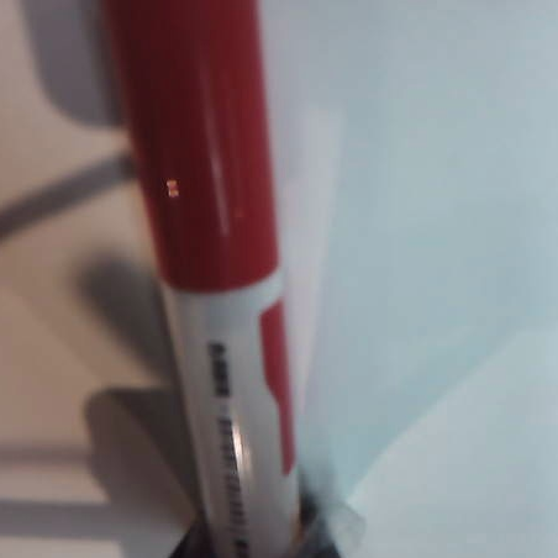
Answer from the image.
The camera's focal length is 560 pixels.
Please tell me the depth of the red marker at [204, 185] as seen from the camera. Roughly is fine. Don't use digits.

seven centimetres

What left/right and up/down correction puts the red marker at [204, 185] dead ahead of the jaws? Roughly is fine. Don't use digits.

left zero centimetres, up six centimetres

